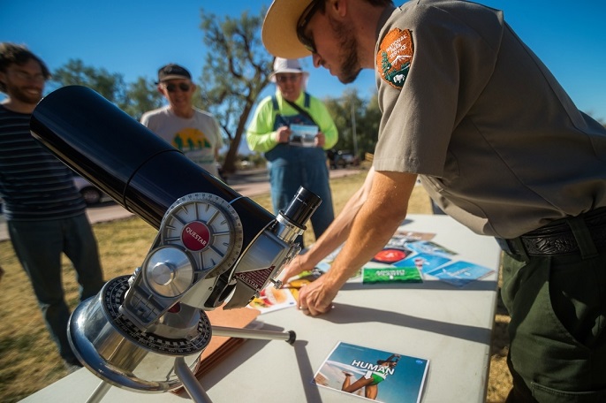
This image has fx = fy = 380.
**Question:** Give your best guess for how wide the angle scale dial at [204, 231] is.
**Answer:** Just about 3.5 in.

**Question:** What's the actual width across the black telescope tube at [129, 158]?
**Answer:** Around 3.5 in across.

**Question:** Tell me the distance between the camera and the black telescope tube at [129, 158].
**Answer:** About 17.4 in from the camera.

